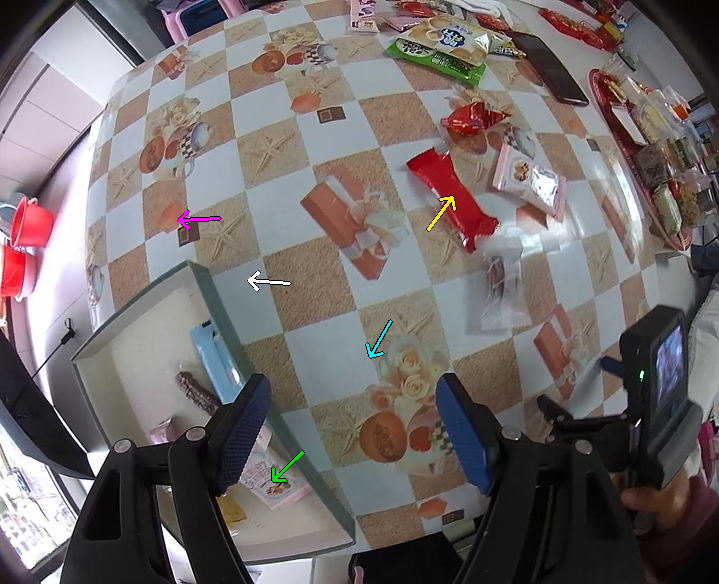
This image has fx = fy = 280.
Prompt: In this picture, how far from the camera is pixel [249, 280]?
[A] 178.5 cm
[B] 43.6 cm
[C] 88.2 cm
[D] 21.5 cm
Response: D

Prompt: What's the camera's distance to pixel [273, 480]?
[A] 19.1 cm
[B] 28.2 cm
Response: A

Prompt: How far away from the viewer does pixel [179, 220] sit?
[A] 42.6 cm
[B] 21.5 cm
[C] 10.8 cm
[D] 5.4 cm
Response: B

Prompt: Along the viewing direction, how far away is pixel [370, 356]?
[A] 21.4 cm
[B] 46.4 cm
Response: A

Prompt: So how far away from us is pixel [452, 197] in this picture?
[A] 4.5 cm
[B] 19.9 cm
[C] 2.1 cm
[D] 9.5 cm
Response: B

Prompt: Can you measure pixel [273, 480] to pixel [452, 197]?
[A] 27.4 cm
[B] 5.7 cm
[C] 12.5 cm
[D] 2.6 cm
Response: A

